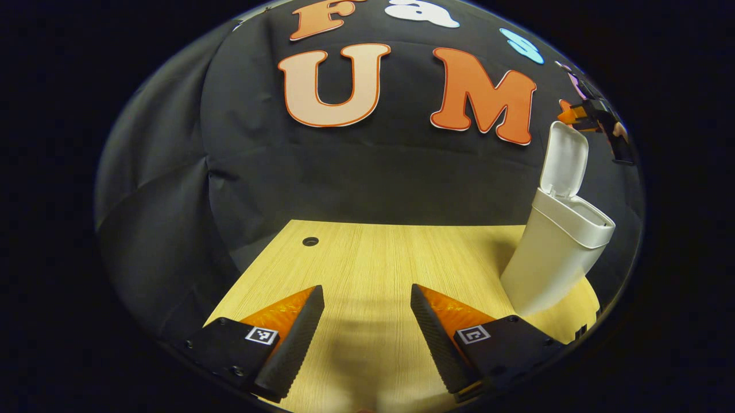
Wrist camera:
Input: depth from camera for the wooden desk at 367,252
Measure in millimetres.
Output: 492 millimetres.
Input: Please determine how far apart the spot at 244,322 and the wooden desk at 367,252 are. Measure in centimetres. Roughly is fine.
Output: 43 centimetres.
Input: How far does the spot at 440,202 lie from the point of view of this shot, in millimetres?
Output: 533 millimetres.
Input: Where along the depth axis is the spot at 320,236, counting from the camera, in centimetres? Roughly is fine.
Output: 56 centimetres.
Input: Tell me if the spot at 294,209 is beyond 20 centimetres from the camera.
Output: Yes.
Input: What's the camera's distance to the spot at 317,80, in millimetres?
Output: 342 millimetres.
